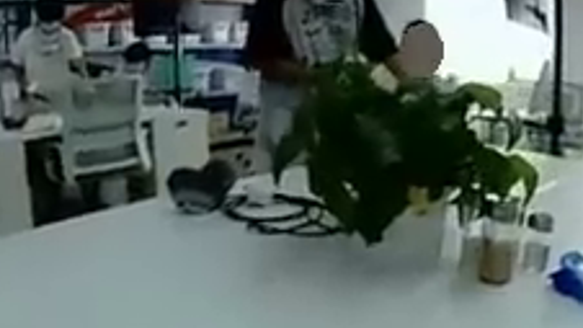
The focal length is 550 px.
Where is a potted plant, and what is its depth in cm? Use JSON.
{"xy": [388, 153], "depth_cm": 69.5}
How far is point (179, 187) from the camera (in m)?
1.081
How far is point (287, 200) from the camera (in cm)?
116.4
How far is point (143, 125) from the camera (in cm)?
307.8
